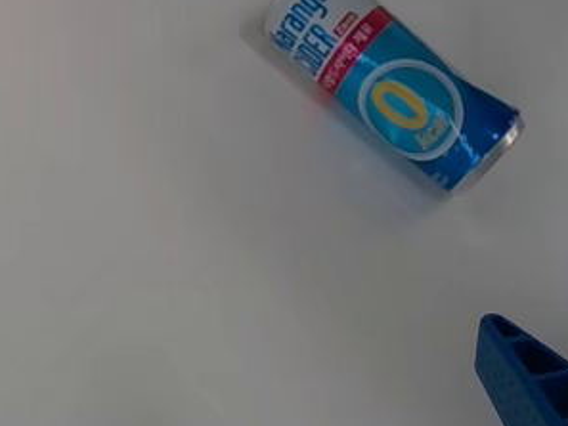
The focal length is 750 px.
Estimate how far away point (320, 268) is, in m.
0.348
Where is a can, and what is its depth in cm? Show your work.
Location: (341, 37)
Endpoints: (354, 118), (417, 39)
Span in pixels = sqrt((417 - 354)^2 + (118 - 39)^2) = 101 px
Real span ≈ 4.8 cm
Depth = focal length * real span / span in pixels = 750 * 4.8 / 101 = 35.6 cm
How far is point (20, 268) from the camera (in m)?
0.308
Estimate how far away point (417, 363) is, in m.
0.337
